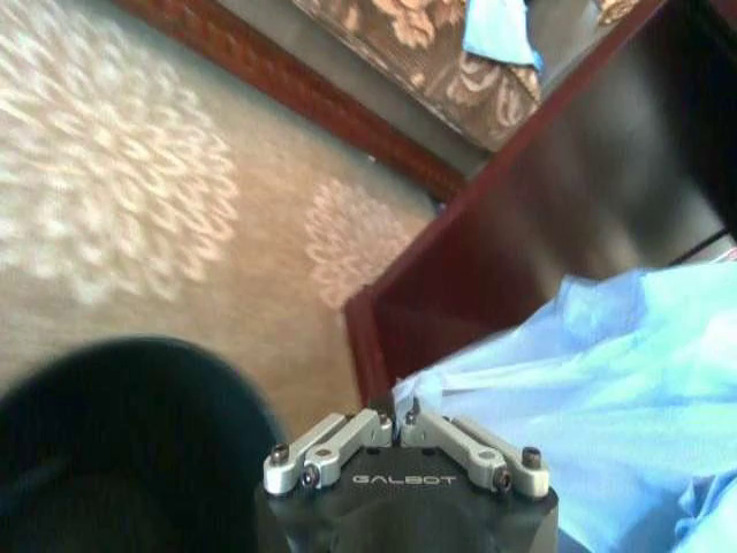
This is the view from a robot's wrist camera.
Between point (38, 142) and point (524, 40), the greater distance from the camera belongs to point (524, 40).
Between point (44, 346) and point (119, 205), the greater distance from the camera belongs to point (119, 205).
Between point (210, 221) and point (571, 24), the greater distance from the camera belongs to point (571, 24).
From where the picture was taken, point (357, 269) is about 897 mm away.
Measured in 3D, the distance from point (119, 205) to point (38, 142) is 112 mm.
